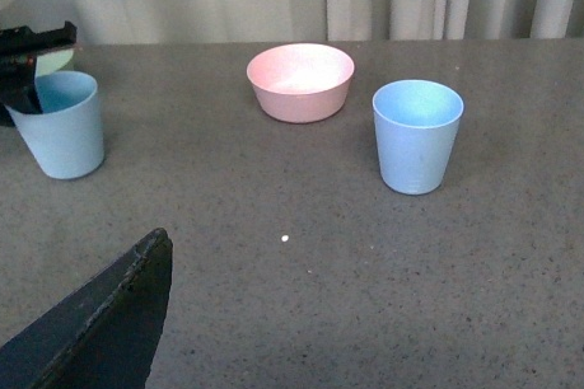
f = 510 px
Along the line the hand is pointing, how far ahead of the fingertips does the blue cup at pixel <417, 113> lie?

~13.5 inches

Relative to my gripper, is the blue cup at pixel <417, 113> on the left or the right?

right

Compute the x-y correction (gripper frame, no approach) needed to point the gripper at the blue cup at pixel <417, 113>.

right 2.6 inches and down 6.3 inches

